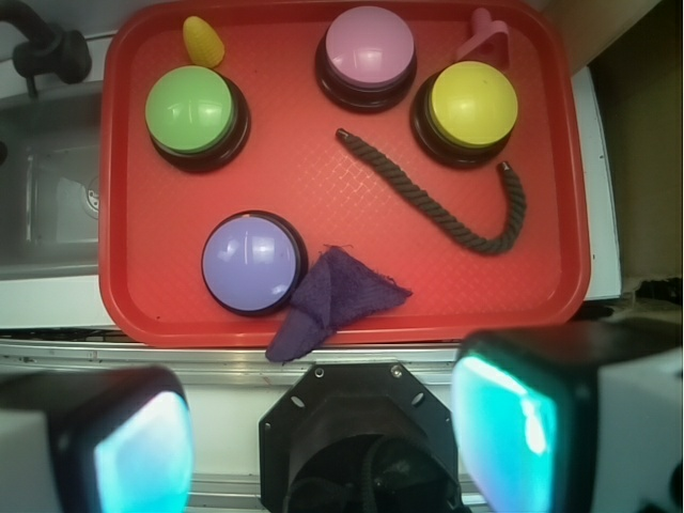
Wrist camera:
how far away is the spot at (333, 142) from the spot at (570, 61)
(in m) About 0.230 m
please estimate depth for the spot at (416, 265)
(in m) About 0.296 m
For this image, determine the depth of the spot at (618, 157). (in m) About 0.304 m
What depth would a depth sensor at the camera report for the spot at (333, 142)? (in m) About 0.300 m
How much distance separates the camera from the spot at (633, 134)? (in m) About 0.287 m
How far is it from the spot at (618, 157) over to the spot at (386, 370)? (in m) About 0.290 m
